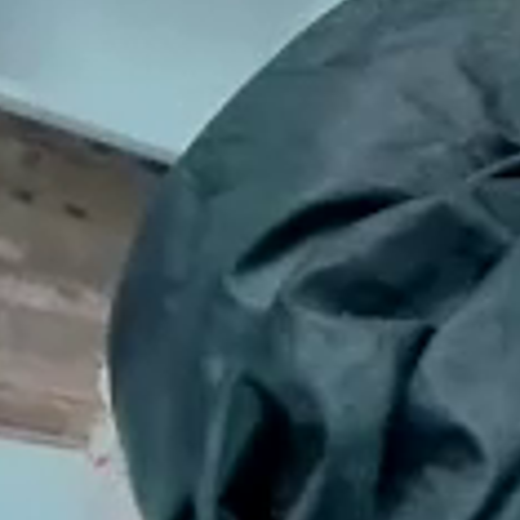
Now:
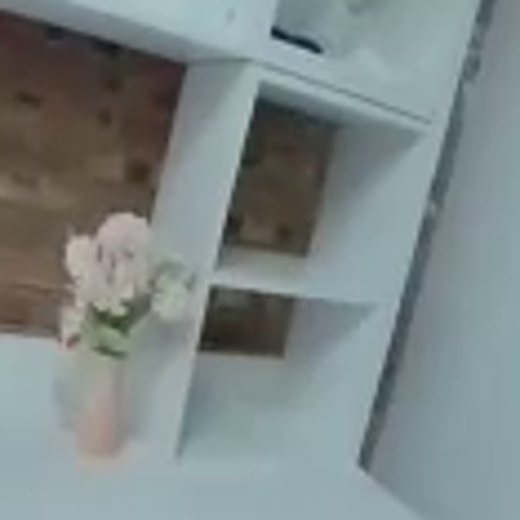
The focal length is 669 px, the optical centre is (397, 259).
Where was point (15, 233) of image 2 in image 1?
[54, 344]
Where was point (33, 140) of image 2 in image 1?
[77, 252]
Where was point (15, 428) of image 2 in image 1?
out of view
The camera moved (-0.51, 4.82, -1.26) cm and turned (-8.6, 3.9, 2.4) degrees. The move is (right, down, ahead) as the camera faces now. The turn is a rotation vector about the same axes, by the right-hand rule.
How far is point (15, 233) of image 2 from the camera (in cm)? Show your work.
In image 1: (54, 344)
Lens distortion: too large to triangulate
Depth: about 89.2 cm
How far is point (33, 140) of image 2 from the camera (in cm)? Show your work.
In image 1: (77, 252)
Lens distortion: too large to triangulate
Depth: about 87.7 cm
